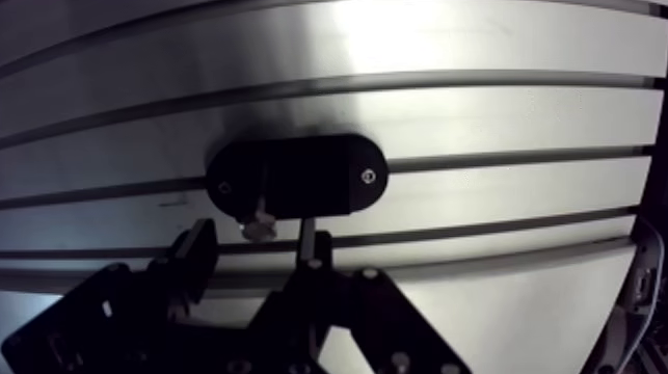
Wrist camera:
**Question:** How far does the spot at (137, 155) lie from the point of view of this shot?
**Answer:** approximately 22.3 cm

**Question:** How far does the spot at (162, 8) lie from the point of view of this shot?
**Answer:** approximately 18.3 cm

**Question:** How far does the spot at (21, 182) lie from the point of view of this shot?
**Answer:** approximately 23.0 cm

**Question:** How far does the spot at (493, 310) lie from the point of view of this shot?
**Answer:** approximately 26.7 cm

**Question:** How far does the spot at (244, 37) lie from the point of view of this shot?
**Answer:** approximately 19.3 cm

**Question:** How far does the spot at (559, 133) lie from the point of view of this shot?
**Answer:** approximately 21.6 cm

